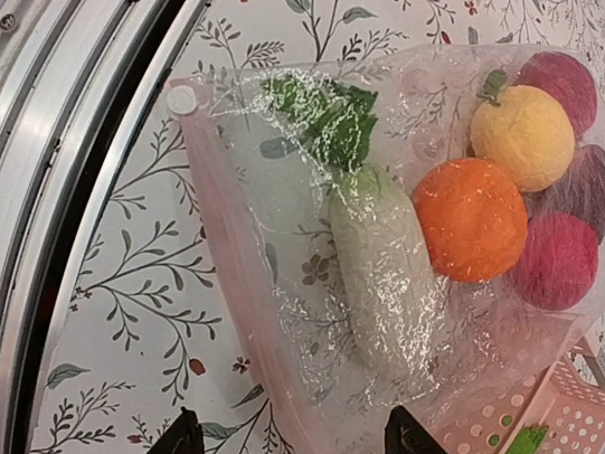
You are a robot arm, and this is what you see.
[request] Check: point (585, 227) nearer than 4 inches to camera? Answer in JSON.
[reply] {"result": false}
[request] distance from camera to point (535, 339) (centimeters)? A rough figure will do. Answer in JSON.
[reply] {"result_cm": 22}
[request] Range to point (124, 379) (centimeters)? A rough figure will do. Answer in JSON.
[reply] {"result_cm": 18}
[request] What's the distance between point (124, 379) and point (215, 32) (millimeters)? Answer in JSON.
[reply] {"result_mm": 199}
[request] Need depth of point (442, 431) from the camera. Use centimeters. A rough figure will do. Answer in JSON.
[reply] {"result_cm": 23}
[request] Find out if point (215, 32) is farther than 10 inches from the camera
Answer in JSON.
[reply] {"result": false}
